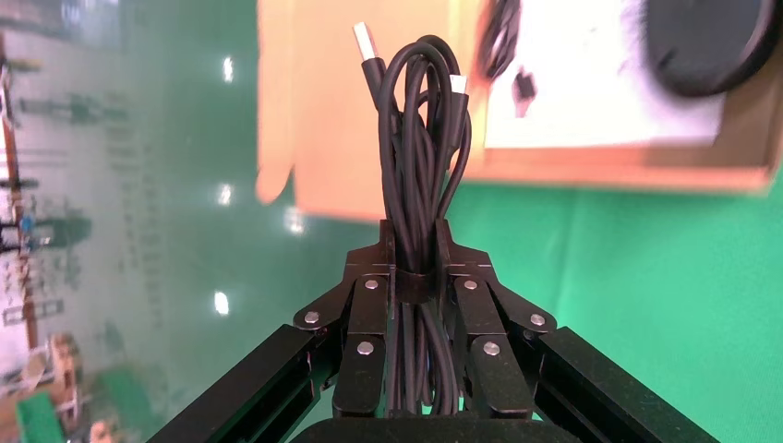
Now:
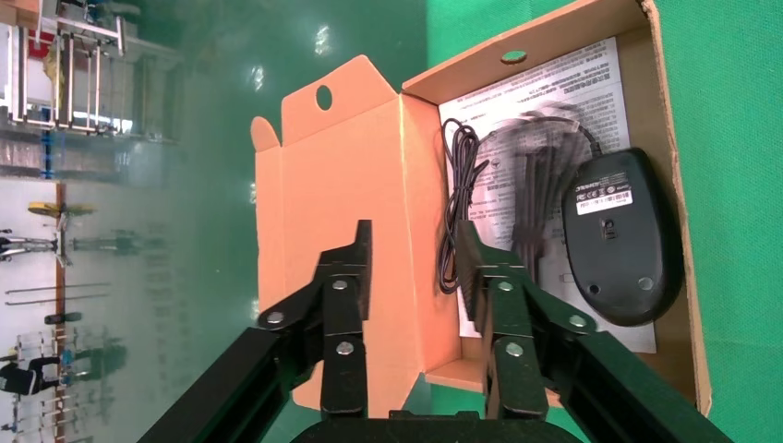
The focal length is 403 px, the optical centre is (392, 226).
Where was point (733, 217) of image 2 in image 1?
out of view
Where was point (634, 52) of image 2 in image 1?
out of view
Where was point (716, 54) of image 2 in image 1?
out of view
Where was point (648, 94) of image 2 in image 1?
out of view
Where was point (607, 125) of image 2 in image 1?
out of view
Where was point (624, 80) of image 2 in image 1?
out of view
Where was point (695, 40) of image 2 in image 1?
out of view
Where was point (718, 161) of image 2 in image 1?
out of view
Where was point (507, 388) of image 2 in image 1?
on the gripper
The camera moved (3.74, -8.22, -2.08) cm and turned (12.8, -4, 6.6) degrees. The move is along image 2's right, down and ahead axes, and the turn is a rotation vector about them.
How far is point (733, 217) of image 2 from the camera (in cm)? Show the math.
Same point in image 1: out of view, so can't triangulate
Depth: about 23.9 cm
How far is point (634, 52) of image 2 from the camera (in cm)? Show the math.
Same point in image 1: out of view, so can't triangulate
Depth: about 26.1 cm
